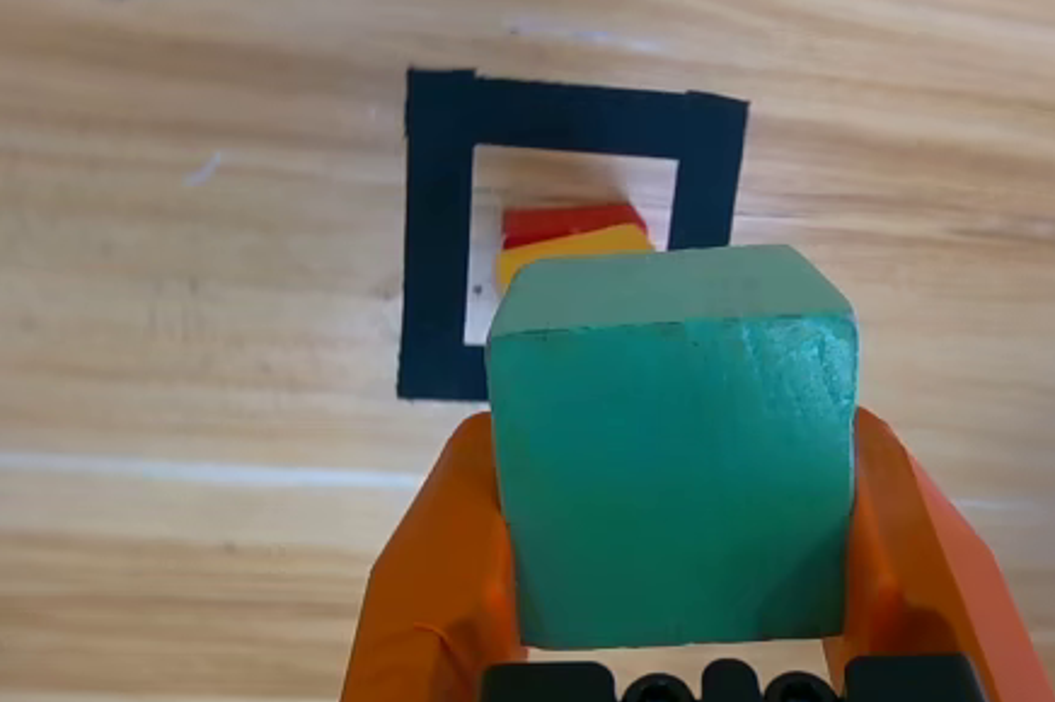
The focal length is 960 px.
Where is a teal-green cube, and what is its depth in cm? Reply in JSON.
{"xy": [669, 390], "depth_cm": 11.1}
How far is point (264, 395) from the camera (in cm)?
30.6
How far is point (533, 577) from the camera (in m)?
0.12
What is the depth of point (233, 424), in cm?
30.8
